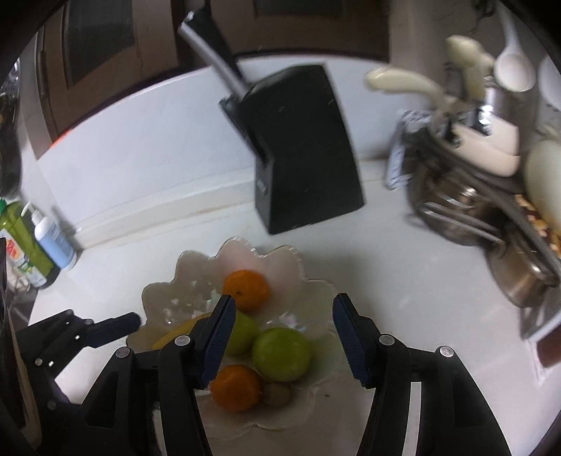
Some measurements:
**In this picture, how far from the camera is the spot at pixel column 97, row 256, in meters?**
Approximately 0.323 meters.

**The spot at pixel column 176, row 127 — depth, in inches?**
That's 10.7 inches.

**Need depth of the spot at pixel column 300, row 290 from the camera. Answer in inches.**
Maybe 8.1 inches.

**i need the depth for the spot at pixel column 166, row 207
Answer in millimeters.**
Roughly 352 millimeters.

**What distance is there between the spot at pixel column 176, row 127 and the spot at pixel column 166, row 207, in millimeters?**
It comes to 149 millimeters.

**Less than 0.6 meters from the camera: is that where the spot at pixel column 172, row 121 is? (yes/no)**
Yes.

